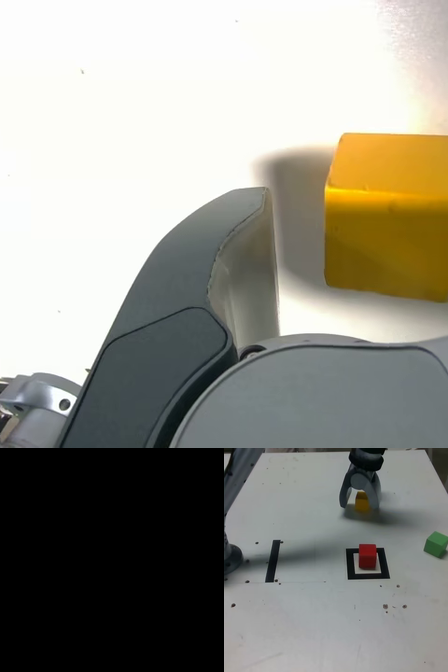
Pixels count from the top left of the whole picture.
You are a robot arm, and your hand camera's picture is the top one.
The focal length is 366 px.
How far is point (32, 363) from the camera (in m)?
0.371
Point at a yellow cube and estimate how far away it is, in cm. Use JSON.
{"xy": [397, 218], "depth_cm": 10.0}
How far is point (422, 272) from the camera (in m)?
0.108
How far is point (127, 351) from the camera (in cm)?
6.8
